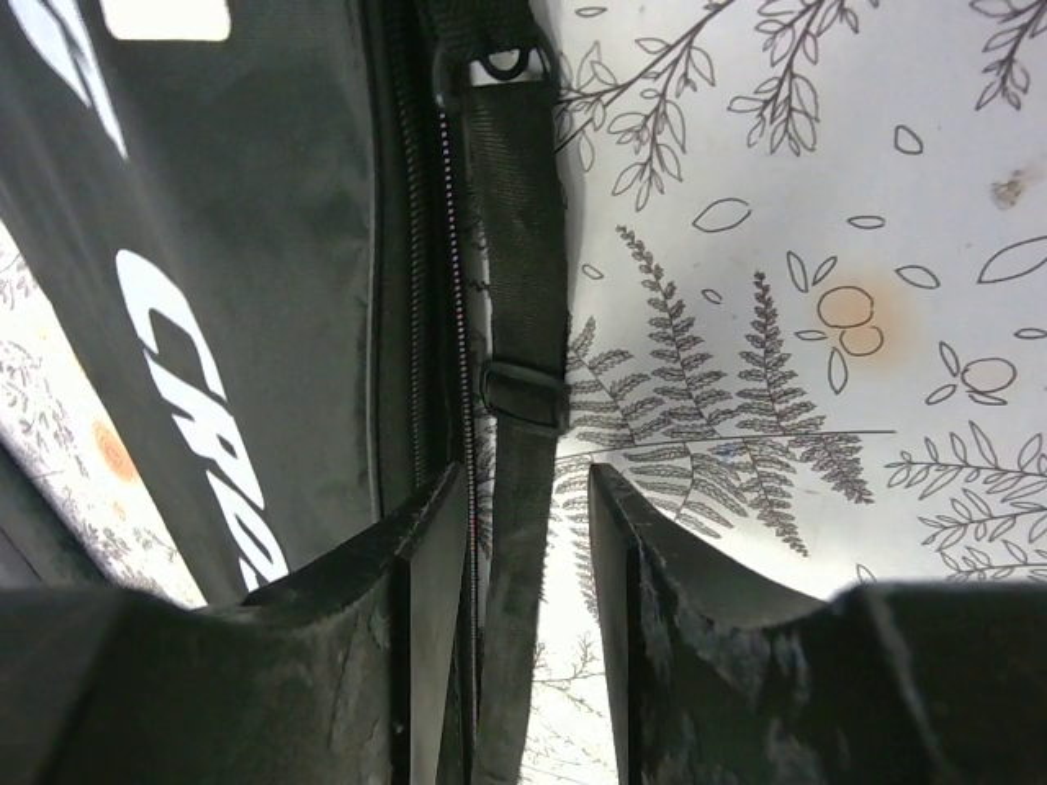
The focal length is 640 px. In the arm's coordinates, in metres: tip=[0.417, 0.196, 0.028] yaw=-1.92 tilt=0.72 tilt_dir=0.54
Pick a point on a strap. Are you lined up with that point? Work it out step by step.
Strap: pixel (507, 118)
Going straight down, the gripper lands at: (553, 457)
Offset right in the picture ~ -0.001 m
Offset up in the picture ~ 0.077 m
Picture right, in the arm's axes = (cos(yaw), sin(yaw)) = (cos(-1.92), sin(-1.92)) = (-0.342, -0.940)
Picture up, in the arm's axes = (-sin(yaw), cos(yaw)) = (0.940, -0.342)
Move = offset right * picture right + offset up * picture up = -0.001 * (-0.342, -0.940) + 0.077 * (0.940, -0.342) = (0.073, -0.025) m
Goal = tip + move = (0.417, 0.196) + (0.073, -0.025) = (0.490, 0.171) m
Distance to move = sqrt(0.073**2 + (-0.025)**2) = 0.077 m
Lined up (within 0.02 m)? 0.077 >= 0.02, so no
